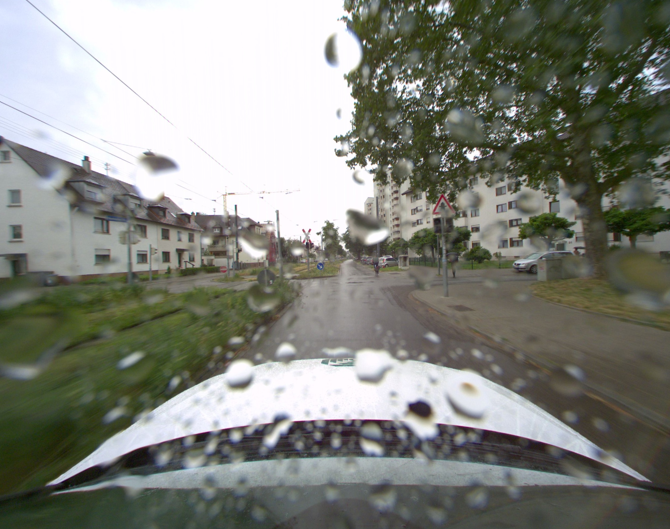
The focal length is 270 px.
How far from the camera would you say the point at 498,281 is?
1510 centimetres

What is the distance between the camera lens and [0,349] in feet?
15.2

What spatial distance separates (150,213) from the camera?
31.3 meters

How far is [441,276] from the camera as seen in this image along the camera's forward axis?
20.7m

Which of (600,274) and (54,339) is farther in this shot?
(600,274)

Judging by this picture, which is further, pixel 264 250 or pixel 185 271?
pixel 264 250

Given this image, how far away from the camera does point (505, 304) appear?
7556 millimetres

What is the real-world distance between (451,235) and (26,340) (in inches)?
1236

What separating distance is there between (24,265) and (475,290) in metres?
31.7

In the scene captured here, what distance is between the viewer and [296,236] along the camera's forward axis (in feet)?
74.4

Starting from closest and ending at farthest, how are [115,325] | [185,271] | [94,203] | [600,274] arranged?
[115,325], [600,274], [94,203], [185,271]

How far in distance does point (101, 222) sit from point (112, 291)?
18.5m

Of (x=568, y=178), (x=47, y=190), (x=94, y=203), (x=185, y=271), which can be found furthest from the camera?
(x=185, y=271)

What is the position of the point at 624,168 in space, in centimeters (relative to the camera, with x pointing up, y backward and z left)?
(317, -864, -963)

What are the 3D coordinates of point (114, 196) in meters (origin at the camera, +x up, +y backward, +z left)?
(6.96, -27.77, 22.66)

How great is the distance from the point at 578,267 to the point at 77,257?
33.3 metres

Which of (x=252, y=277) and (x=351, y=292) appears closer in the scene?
(x=351, y=292)

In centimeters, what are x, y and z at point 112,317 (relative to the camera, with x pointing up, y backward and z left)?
(-142, -748, 610)

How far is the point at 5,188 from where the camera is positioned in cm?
2143

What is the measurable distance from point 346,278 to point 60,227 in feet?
75.3

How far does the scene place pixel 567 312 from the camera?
627cm

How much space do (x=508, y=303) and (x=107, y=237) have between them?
3119cm

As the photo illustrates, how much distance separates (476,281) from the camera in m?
15.1
